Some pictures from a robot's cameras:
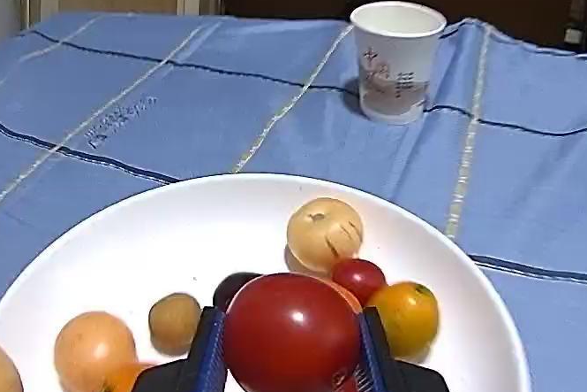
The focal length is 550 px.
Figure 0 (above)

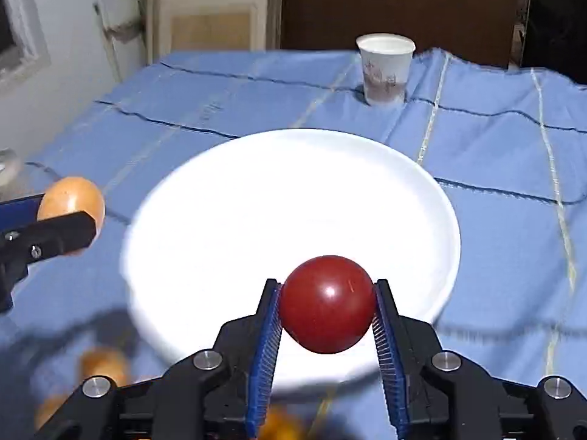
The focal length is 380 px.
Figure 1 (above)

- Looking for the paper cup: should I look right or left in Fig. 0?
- Right
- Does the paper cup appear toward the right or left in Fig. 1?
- Right
